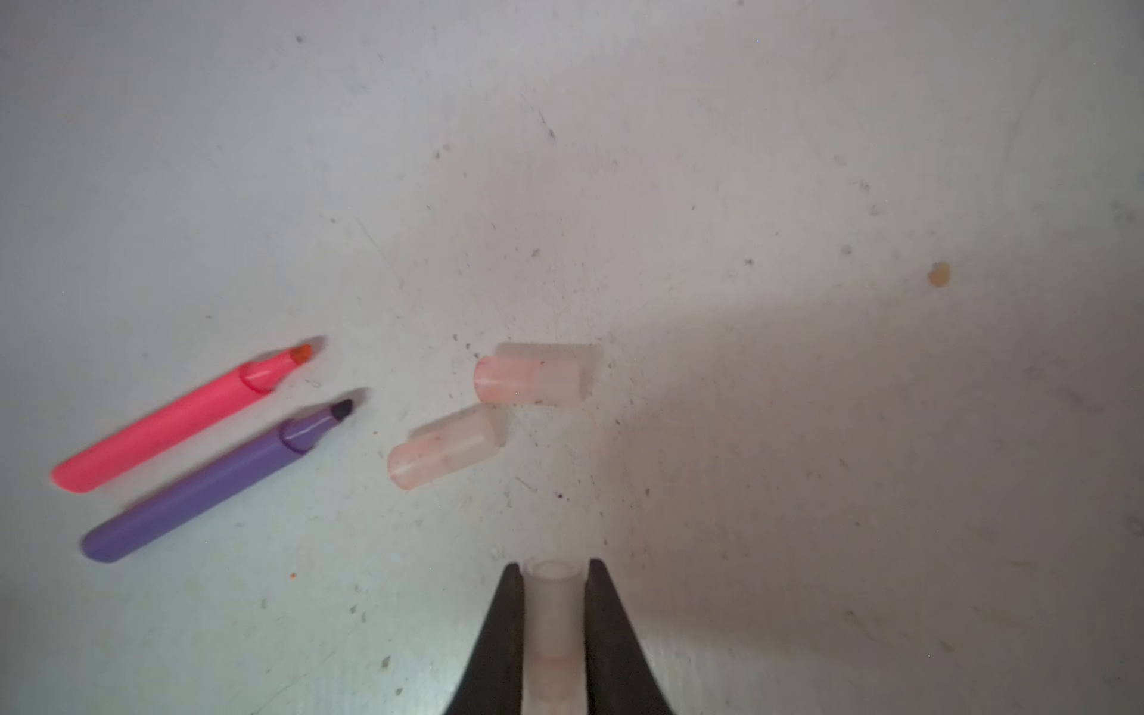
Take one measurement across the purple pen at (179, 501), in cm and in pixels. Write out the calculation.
True size ~ 12.0 cm
Opposite edges: (84, 555), (354, 404)
Size in pixels = sqrt((354 - 84)**2 + (555 - 404)**2) = 309 px
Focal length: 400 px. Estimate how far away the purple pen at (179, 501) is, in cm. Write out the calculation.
Distance from the camera = focal length * true size / size in pixels = 400 * 12.0 / 309 = 15.5 cm
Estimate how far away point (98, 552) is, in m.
0.155
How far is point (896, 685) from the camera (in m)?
0.110
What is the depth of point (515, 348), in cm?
14.9
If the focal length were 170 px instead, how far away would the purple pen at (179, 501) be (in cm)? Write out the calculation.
Distance from the camera = focal length * true size / size in pixels = 170 * 12.0 / 309 = 6.6 cm
